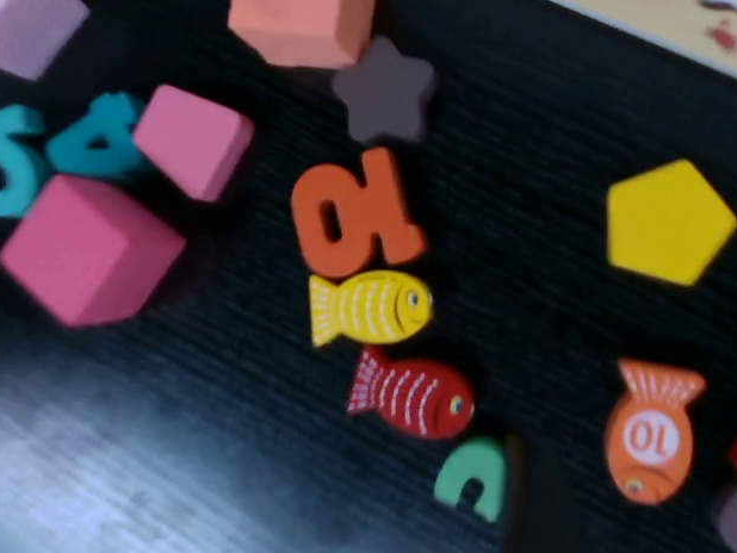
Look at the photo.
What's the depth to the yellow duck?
I can't tell, because I don't see any yellow duck.
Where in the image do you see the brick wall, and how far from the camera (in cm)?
No brick wall in view, so I can't say.
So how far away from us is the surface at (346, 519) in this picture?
The surface at (346, 519) has a depth from the camera of 25.6 centimetres.
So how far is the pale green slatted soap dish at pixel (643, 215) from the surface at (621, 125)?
I can't see the pale green slatted soap dish here.
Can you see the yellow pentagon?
Yep.
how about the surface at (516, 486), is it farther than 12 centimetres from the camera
Nope.
